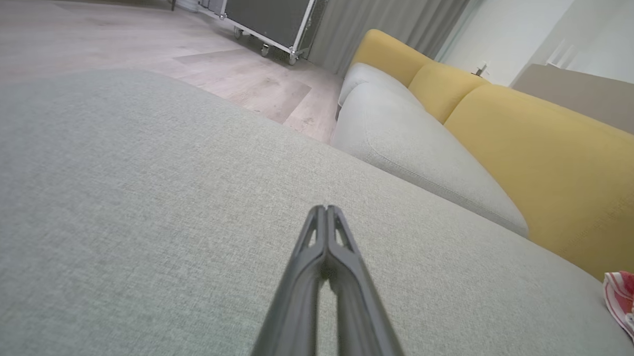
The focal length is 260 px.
From the lens, the spot at pixel (451, 39) is about 3.03 m away.
The estimated depth of the spot at pixel (197, 25) from the camera is 2.35 m.
The spot at pixel (291, 39) has a depth from the camera of 2.37 m.
Measured from the camera, the farther of the spot at pixel (62, 297) and the spot at pixel (270, 71) is the spot at pixel (270, 71).
Of the spot at pixel (382, 6) and the spot at pixel (98, 304), the one with the larger depth is the spot at pixel (382, 6).
The direct distance between the spot at pixel (382, 6) and the spot at pixel (291, 39) works out to 1.50 m.
Measured in 3D, the distance from the spot at pixel (62, 297) to the spot at pixel (270, 71) is 2.26 m.
